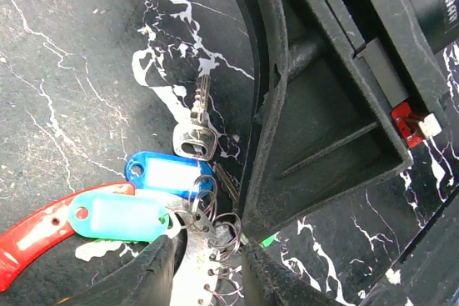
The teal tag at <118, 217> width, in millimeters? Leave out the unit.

22

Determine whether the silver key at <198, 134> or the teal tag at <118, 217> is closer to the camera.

teal tag

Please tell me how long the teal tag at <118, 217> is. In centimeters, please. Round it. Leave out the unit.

5

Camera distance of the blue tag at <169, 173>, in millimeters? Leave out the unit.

195

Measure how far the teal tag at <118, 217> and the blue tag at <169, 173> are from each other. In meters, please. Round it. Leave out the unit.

0.04

